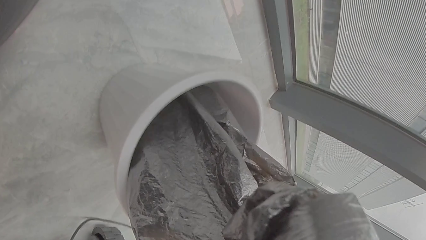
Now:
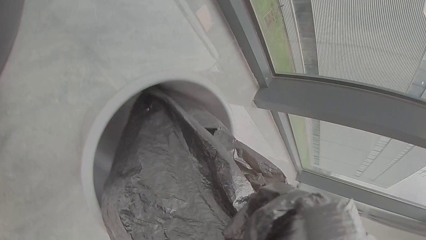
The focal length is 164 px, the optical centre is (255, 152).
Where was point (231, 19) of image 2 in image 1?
[268, 18]
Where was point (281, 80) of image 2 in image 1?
[299, 87]
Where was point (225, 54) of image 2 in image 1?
[254, 50]
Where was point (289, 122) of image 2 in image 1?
[295, 127]
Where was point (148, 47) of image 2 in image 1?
[187, 27]
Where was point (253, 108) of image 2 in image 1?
[267, 107]
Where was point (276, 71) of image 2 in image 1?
[297, 77]
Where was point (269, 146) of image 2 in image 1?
[270, 144]
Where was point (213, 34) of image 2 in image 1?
[248, 29]
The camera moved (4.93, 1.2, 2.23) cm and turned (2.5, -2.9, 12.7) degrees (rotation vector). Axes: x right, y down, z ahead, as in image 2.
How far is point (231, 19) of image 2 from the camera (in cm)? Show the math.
Same point in image 1: (268, 18)
Lens distortion: too large to triangulate
Estimated depth ≈ 43.6 cm
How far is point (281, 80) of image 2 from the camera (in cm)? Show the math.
Same point in image 1: (299, 87)
Lens distortion: small
Without the rotation = (299, 87) rotated by (-2.5, 2.9, -12.7) degrees = (292, 85)
Shift in x = 292 - 281 = 11 px
Pixels from centre = 292 - 255 = 37 px
Depth = (focal length * move right - pixels from centre * move ahead) / shift = (164 * 4.93 - 37 * 2.23) / 11 = (808.52 - 82.51) / 11 = 726.01 / 11 = 66.0 cm
